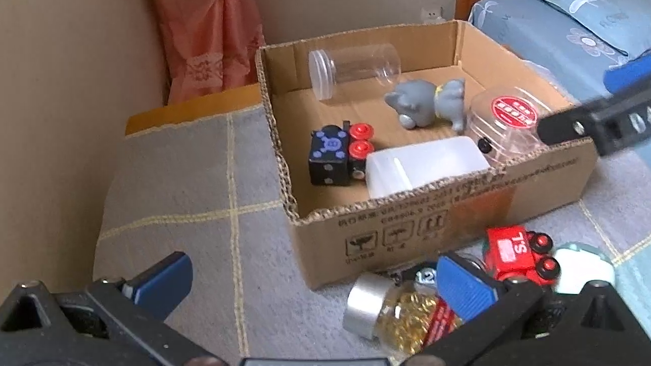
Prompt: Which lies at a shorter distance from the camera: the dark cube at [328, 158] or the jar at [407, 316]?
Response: The jar.

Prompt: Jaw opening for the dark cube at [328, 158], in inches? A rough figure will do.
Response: 1in.

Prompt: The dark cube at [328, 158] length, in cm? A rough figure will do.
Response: 5cm.

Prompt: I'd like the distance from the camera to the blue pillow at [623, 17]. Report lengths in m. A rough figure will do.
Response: 0.73m.

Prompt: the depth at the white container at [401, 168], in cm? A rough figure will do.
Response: 25cm.

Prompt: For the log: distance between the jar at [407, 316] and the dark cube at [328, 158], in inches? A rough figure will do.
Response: 5in.

